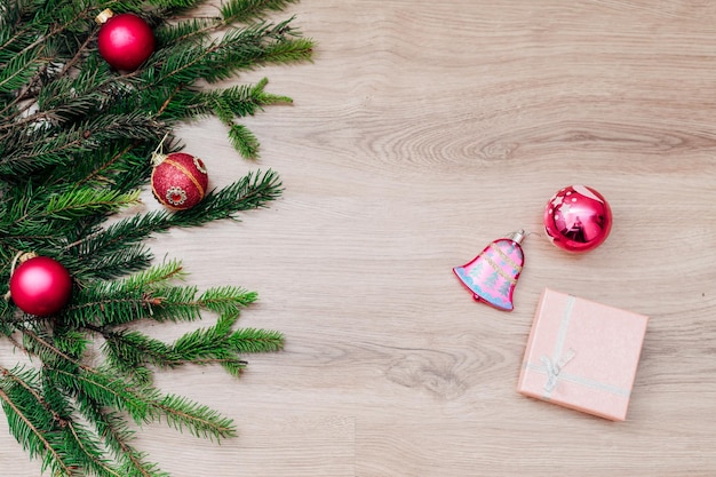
How much is the distance from the ribbon bow at 555,368 to the pink gift box at 582,355? -> 26 mm
How much is the distance from the surface at 714,106 to the pink bell ornament at 495,271? -> 240 mm
How much is the distance from the surface at 335,259 to the magenta christmas bauble at 578,219? -> 207 mm
How much is the distance from the surface at 471,109 to the surface at 574,296? -> 183 mm
